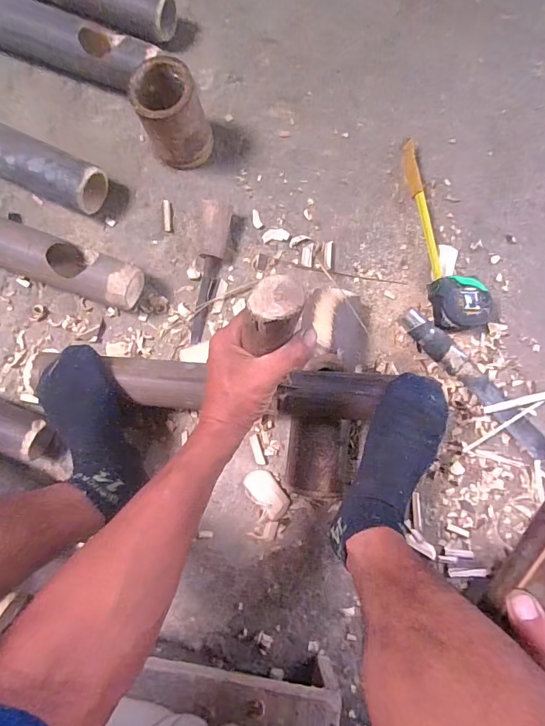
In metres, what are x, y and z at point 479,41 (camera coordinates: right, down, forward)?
(0.338, -0.526, 0.658)

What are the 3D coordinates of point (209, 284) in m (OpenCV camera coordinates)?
(-0.093, -0.117, 0.596)

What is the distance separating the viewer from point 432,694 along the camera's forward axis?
8.56 inches

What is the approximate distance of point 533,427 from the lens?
589 mm

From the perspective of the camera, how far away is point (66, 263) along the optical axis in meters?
0.554

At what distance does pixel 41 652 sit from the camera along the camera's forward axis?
0.812 feet

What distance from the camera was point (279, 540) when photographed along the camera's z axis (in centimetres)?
56.1

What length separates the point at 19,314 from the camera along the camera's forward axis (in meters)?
0.590

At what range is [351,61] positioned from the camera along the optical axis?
0.653 m

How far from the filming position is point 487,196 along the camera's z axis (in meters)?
0.636

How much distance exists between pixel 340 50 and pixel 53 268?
56.6 cm

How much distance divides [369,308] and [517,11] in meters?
0.566

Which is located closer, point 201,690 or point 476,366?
point 201,690

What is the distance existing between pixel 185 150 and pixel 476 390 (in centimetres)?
53.8

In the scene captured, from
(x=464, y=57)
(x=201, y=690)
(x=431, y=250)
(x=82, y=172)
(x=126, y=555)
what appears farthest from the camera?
(x=464, y=57)

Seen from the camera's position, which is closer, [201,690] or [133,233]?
[201,690]

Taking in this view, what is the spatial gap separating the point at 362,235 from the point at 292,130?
0.203 meters

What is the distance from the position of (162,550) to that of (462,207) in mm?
632

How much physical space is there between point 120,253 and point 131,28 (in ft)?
1.093

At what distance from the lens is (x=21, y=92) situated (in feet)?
2.045

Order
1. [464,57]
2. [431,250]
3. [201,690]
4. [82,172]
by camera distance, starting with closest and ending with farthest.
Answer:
[201,690] → [82,172] → [431,250] → [464,57]

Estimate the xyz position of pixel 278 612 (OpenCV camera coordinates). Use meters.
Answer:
(0.008, 0.340, 0.549)
